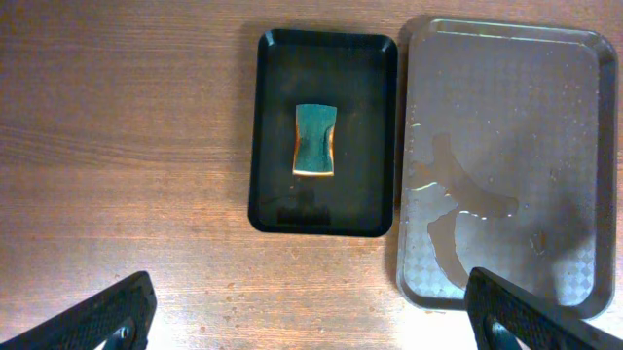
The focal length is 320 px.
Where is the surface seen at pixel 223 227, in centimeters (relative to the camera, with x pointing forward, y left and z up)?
(44.0, 12.5, -7.1)

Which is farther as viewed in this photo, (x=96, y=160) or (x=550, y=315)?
(x=96, y=160)

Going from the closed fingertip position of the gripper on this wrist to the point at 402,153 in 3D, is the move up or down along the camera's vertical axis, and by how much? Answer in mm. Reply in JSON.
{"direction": "up", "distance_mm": 66}

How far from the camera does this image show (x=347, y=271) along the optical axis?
44.0 centimetres

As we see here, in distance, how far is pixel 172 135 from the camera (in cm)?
44.7

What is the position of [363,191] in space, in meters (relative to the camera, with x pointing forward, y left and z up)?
(0.447, -0.071, -0.022)

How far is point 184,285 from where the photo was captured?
433mm

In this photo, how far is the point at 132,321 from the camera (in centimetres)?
8.4

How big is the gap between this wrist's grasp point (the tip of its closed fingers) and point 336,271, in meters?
0.360

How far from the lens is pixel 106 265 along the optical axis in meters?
0.432

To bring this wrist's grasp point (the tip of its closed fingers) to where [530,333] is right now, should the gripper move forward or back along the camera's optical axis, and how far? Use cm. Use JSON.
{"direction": "back", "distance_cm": 2.7}

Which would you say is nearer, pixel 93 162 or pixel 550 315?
pixel 550 315

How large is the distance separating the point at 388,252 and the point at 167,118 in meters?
0.366

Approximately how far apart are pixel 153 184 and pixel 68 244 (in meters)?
0.141

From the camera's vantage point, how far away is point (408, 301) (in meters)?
0.437

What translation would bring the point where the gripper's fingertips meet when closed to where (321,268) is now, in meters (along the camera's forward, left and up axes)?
(0.344, -0.013, -0.096)

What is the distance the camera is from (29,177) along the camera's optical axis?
43.7 centimetres

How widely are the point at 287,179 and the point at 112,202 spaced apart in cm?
24.7

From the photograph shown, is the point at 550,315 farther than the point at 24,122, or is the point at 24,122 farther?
the point at 24,122

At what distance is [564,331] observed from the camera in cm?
6.0

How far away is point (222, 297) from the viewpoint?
433mm

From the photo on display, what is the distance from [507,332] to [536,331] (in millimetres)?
14

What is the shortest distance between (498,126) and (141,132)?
0.516 meters

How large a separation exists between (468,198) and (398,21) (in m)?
0.280

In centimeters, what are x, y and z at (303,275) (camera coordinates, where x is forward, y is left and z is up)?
(43.8, 1.4, -13.9)
